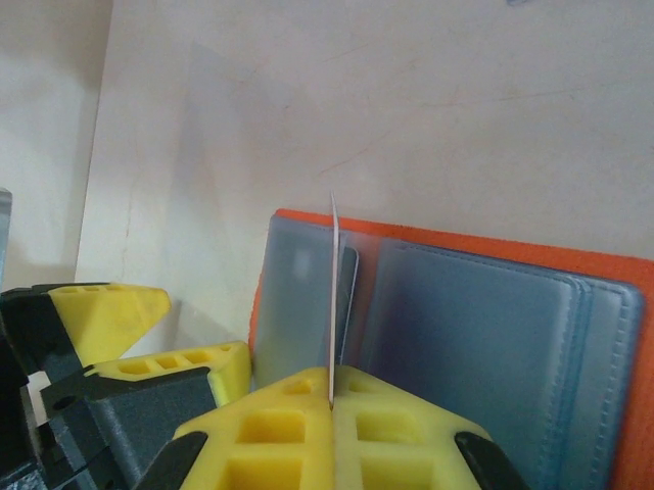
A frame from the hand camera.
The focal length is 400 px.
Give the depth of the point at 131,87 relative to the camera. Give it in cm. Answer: 39.9 centimetres
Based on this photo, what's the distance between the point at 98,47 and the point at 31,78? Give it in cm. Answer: 9.3 centimetres
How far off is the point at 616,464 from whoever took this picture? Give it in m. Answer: 0.076 metres
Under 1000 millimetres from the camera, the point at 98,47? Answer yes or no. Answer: yes
